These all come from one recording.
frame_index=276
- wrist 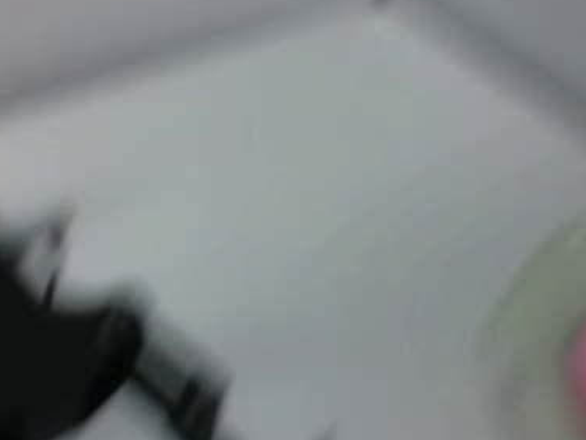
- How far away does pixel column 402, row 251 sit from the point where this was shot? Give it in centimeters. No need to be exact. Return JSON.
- {"value_cm": 57}
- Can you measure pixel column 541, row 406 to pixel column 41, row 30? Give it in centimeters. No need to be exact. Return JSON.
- {"value_cm": 52}
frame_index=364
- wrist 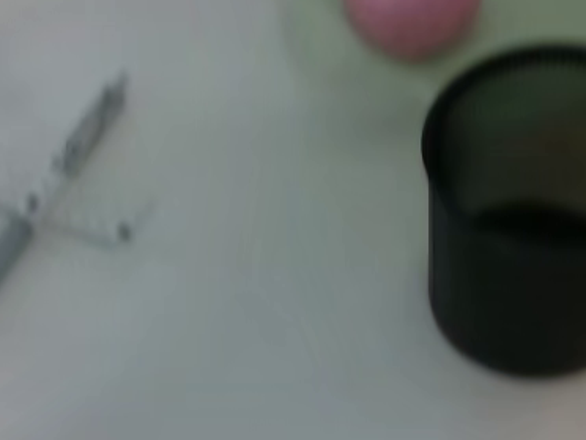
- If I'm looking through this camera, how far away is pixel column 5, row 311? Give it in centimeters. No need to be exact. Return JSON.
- {"value_cm": 40}
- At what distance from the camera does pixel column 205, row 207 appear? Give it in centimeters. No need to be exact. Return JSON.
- {"value_cm": 42}
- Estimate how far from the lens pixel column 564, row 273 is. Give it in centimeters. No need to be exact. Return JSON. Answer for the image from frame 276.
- {"value_cm": 46}
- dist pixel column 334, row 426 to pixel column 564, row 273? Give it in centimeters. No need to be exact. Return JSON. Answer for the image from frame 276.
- {"value_cm": 13}
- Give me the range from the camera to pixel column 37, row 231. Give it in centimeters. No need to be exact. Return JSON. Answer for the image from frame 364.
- {"value_cm": 42}
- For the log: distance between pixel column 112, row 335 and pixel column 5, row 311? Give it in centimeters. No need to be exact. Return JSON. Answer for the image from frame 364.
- {"value_cm": 5}
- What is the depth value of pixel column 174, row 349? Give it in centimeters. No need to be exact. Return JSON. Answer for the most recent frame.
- {"value_cm": 38}
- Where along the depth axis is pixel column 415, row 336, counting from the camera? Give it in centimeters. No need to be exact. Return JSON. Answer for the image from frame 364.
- {"value_cm": 37}
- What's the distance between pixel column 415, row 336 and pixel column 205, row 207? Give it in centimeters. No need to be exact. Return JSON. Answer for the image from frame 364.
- {"value_cm": 11}
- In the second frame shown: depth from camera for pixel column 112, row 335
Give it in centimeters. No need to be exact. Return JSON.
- {"value_cm": 39}
